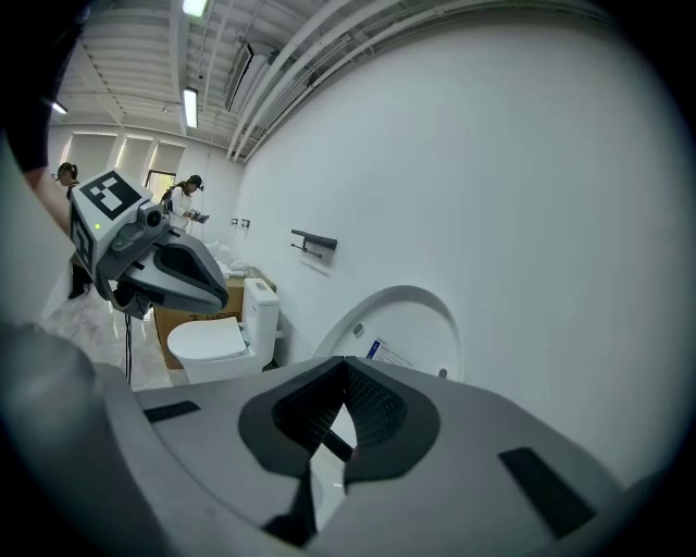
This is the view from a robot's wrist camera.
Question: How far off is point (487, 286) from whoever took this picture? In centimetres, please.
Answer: roughly 35.6 centimetres

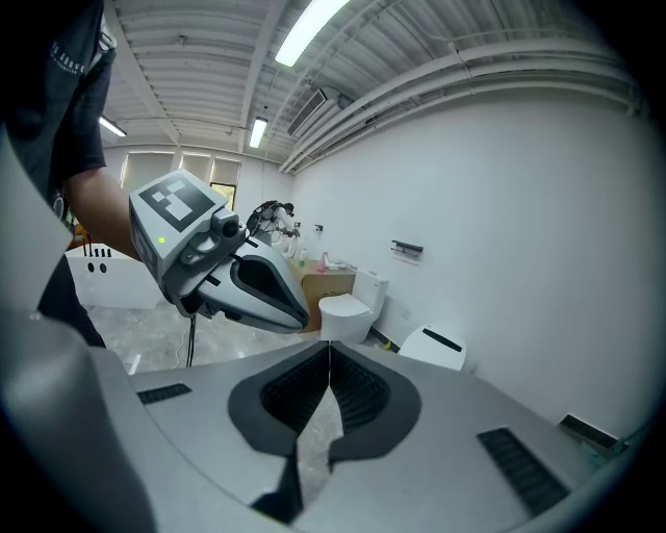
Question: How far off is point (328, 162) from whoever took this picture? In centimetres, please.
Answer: roughly 275.7 centimetres

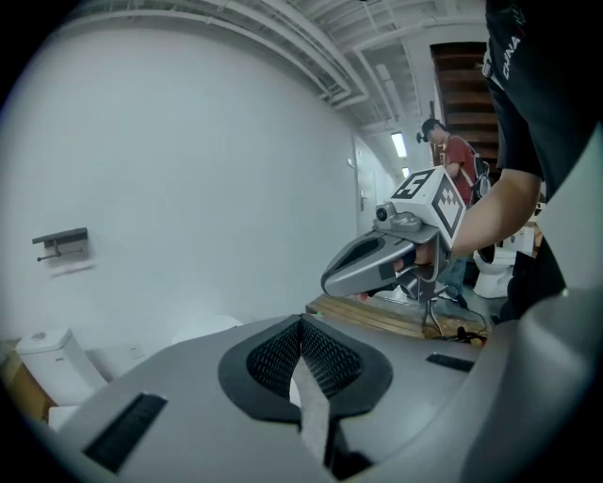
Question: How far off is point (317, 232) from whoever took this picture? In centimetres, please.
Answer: roughly 138.4 centimetres

